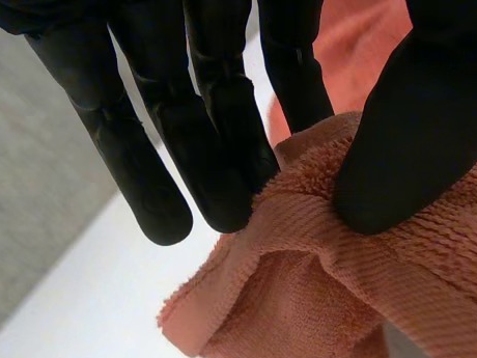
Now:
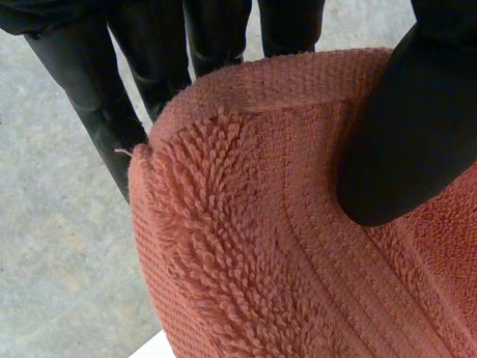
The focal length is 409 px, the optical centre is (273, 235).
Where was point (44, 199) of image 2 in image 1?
out of view
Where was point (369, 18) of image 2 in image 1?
out of view
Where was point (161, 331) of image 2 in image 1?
[39, 286]
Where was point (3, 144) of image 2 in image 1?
out of view
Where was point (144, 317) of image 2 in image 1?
[12, 274]
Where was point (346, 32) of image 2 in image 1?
out of view
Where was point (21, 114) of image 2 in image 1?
out of view
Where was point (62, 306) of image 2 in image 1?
out of view
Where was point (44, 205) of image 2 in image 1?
out of view
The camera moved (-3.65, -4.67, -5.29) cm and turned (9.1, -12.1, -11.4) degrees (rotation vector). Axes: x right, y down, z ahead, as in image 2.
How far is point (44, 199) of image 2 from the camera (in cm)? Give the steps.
In image 1: out of view, so can't triangulate
Estimated depth: about 56.8 cm
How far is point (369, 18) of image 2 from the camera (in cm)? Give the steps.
In image 1: out of view, so can't triangulate
Estimated depth: about 75.4 cm
